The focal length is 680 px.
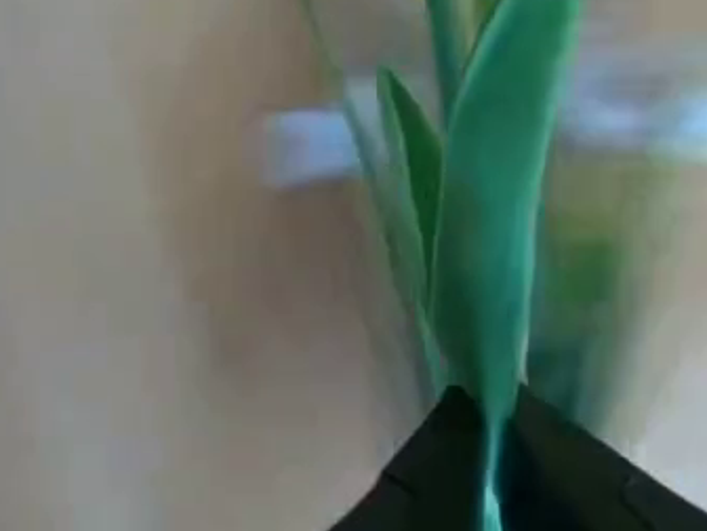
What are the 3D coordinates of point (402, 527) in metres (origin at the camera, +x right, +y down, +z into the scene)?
(0.005, 0.024, 0.061)

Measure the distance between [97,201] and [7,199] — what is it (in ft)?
0.072

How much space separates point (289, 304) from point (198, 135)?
49 mm

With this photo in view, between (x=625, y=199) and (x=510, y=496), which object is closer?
(x=510, y=496)

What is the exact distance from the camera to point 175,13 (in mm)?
177

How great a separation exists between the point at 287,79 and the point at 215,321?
66 mm

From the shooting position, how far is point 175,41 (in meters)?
0.177

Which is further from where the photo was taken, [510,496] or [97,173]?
[97,173]

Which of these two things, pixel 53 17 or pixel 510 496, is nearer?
pixel 510 496

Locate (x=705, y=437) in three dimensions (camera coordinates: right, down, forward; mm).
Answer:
(106, 51, 193)

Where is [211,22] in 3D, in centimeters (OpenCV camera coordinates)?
(-3.5, -6.0, 17.7)

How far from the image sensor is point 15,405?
18.4 cm

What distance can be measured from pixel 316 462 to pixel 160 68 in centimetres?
11.1

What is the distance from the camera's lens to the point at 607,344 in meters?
0.189

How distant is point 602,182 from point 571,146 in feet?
0.044

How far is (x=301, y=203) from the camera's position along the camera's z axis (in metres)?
0.182

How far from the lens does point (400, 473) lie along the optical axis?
7.2 centimetres

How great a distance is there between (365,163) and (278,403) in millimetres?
69

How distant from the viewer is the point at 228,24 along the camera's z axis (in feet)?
0.582

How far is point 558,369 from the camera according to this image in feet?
0.620

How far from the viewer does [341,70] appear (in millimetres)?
179
